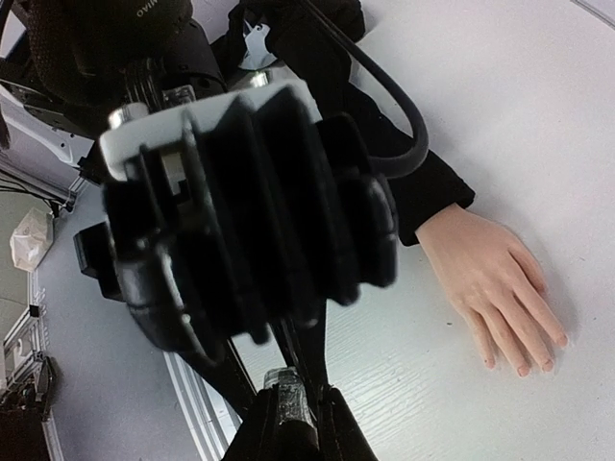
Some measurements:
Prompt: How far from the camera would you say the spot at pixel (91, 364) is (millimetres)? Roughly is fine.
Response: 464mm

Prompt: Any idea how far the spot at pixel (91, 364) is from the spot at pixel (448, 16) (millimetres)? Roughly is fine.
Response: 808mm

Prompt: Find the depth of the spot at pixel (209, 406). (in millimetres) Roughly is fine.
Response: 345mm

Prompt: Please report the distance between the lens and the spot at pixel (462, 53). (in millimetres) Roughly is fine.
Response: 363mm

